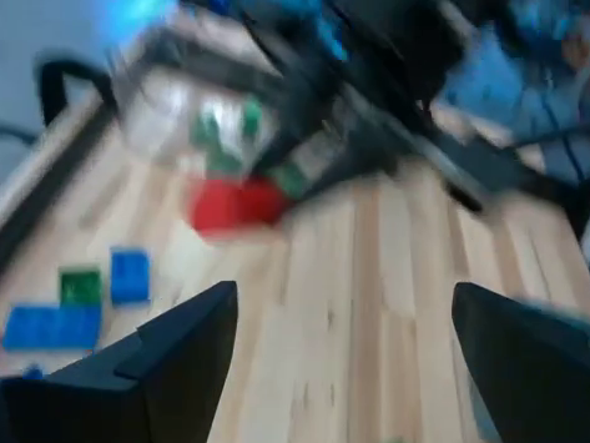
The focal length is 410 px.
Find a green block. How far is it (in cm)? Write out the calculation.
Location: (81, 280)
Edges: (81, 267), (81, 303)
Size in the image = 303 − 267 = 36 px
Physical size ≈ 3.1 cm
Depth = focal length × physical size ÷ size in the image = 410 × 3.1 ÷ 36 = 35.3 cm
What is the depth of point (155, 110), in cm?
52.3
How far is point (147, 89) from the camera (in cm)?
54.2
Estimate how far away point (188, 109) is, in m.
0.548
